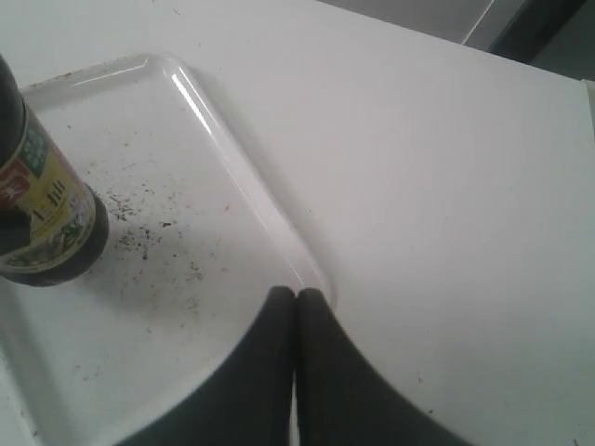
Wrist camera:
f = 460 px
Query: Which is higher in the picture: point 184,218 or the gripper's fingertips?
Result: point 184,218
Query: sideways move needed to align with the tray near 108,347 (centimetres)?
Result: left 11.2 cm
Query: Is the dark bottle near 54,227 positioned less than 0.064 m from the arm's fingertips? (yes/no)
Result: no
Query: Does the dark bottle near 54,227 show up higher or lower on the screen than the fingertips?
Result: higher
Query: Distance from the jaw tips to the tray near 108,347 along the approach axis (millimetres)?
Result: around 132 mm
